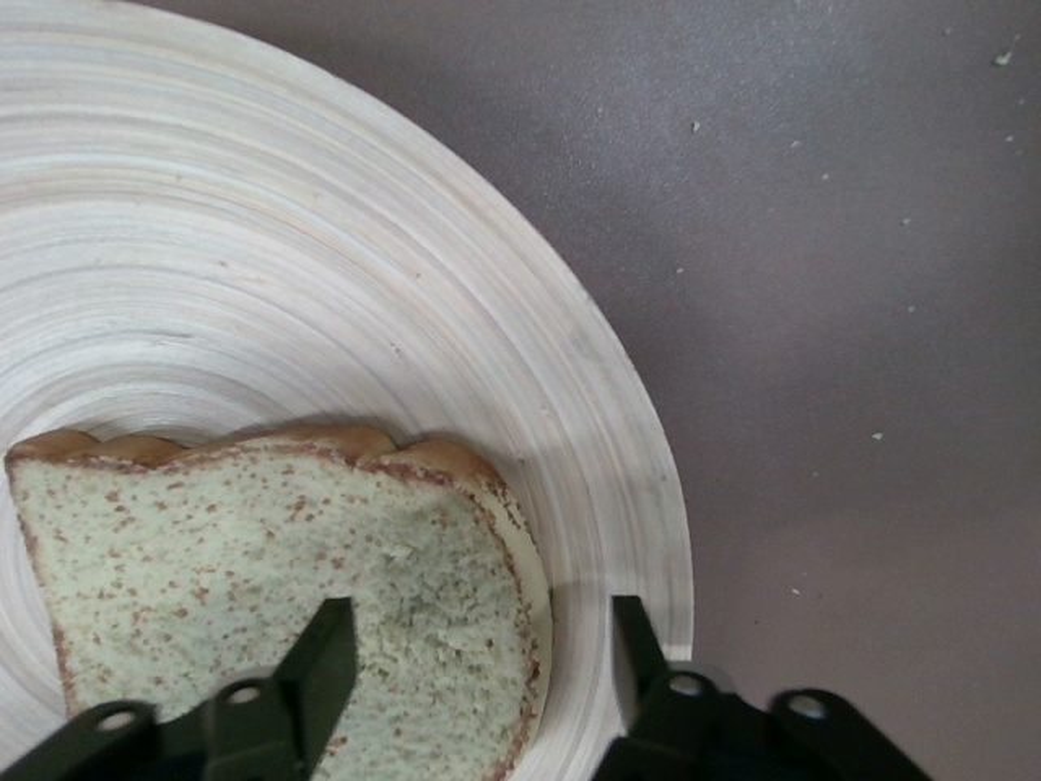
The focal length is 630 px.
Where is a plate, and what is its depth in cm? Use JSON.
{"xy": [239, 248], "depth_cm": 15.7}
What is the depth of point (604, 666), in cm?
16.5
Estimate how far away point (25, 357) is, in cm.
17.4
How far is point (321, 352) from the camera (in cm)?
16.7
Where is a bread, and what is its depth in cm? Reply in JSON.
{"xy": [186, 565], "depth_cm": 16.8}
